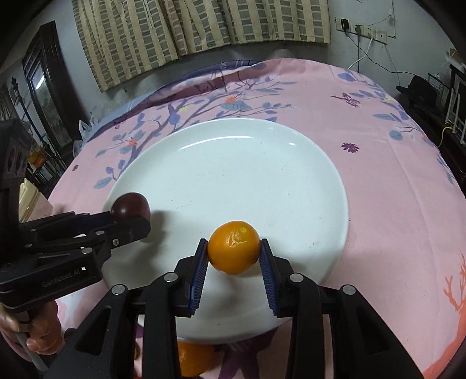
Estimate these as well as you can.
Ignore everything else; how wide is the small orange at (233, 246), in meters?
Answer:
0.036 m
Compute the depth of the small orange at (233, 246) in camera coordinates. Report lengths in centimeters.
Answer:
10.3 cm
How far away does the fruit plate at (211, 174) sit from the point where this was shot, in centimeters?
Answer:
21.5 cm
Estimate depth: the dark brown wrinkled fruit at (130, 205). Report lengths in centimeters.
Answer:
14.7 cm
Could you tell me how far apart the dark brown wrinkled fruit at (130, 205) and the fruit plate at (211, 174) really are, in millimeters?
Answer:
103 mm
